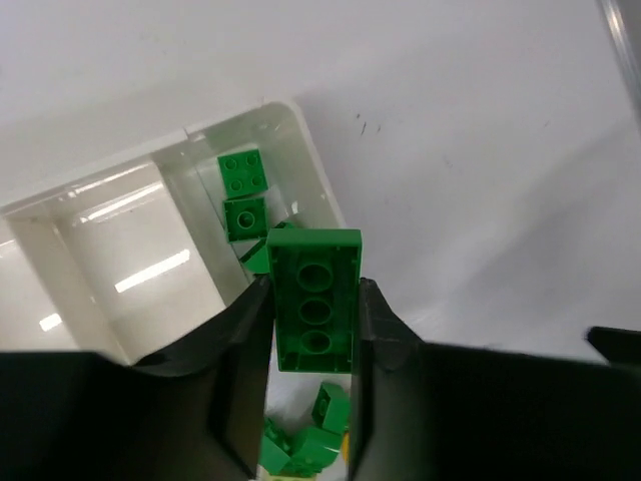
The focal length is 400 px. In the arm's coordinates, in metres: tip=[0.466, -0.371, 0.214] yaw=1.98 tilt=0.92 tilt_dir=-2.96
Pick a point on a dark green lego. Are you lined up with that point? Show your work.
Dark green lego: at (314, 263)
Where the gripper would land, going straight down: (304, 288)
Gap right in the image ≈ -0.001 m
Gap up in the image ≈ 0.010 m
Image right, in the arm's axes = (cos(yaw), sin(yaw)) = (cos(1.98), sin(1.98)) = (-0.398, 0.917)
Image up, in the arm's axes = (-sin(yaw), cos(yaw)) = (-0.917, -0.398)
Move = gap right × image right + gap up × image up = -0.001 × (-0.398, 0.917) + 0.010 × (-0.917, -0.398) = (-0.009, -0.005) m
Goal = tip + move = (0.466, -0.371) + (-0.009, -0.005) = (0.457, -0.376) m
Length of the move = √((-0.009)² + (-0.005)²) = 0.010 m
Lined up (within 0.02 m)? 0.010 < 0.02, so yes
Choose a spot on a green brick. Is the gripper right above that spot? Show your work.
Green brick: at (245, 214)
Where the gripper would land, going straight down: (304, 288)
Gap right in the image ≈ -0.007 m
Gap up in the image ≈ 0.038 m
Image right, in the arm's axes = (cos(yaw), sin(yaw)) = (cos(1.98), sin(1.98)) = (-0.398, 0.917)
Image up, in the arm's axes = (-sin(yaw), cos(yaw)) = (-0.917, -0.398)
Move = gap right × image right + gap up × image up = -0.007 × (-0.398, 0.917) + 0.038 × (-0.917, -0.398) = (-0.032, -0.022) m
Goal = tip + move = (0.466, -0.371) + (-0.032, -0.022) = (0.434, -0.393) m
Length of the move = √((-0.032)² + (-0.022)²) = 0.039 m
Lined up (within 0.02 m)? 0.039 ≥ 0.02, so no
